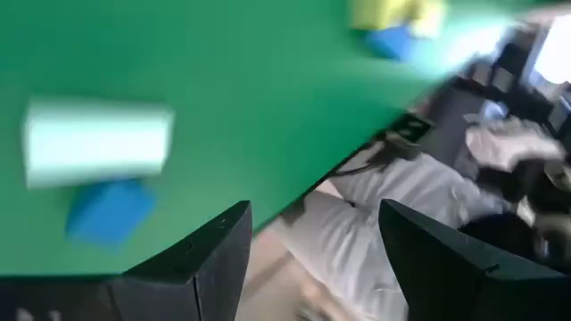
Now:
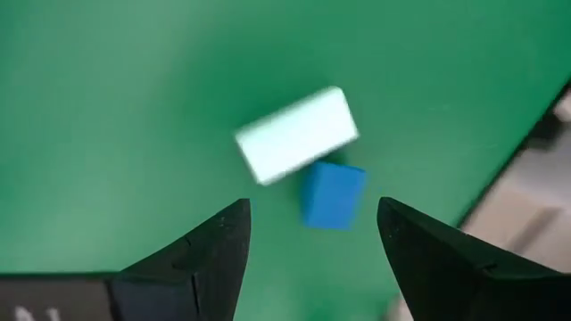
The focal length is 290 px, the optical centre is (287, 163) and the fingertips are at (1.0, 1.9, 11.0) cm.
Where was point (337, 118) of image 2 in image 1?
[154, 143]
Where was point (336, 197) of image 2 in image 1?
[116, 217]
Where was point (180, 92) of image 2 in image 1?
out of view
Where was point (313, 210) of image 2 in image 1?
[83, 225]
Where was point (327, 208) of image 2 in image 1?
[102, 226]
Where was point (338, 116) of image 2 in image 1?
[155, 141]
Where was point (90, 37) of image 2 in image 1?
out of view
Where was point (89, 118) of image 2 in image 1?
out of view
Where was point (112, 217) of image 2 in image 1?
out of view
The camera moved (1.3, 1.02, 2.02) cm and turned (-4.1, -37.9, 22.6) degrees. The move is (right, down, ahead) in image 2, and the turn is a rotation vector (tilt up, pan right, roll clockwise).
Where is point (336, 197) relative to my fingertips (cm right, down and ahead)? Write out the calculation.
In image 1: (116, 217)
Lens distortion: small
With the camera's turn undone = (116, 217) rotated by (4.1, 37.9, -22.6) degrees = (346, 209)
Shift in y = 209 - 197 = 12 px
Pixels from centre = 209 - 163 = 46 px
Depth = (focal length × move down - pixels from centre × move ahead) / shift = (290 × 1.02 - 46 × 2.02) / 12 = (295.8 - 92.92) / 12 = 202.88 / 12 = 16.9 cm
Right of the camera = (x - centre x) × depth / focal length = (336 - 287) × 16.9 / 290 = 2.9 cm
Down from the camera = (y - centre y) × depth / focal length = (197 - 163) × 16.9 / 290 = 2.0 cm
From the fingertips = (right, down, depth) - fingertips = (2.9, 2.0, 16.9) - (1.0, 1.9, 11.0) = (1.9, 0.1, 5.9) cm
Would closing now pinch that exact spot? no
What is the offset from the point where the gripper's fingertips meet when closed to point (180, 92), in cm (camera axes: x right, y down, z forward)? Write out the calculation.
In image 1: out of view, so can't triangulate
Depth by eye ≈ 14.5 cm
Right of the camera = (x - centre x) × depth / focal length = (180 - 287) × 14.5 / 290 = -5.3 cm
Down from the camera = (y - centre y) × depth / focal length = (92 - 163) × 14.5 / 290 = -3.5 cm
From the fingertips = (right, down, depth) - fingertips = (-5.3, -3.5, 14.5) - (1.0, 1.9, 11.0) = (-6.3, -5.4, 3.5) cm
Would closing now pinch that exact spot? no
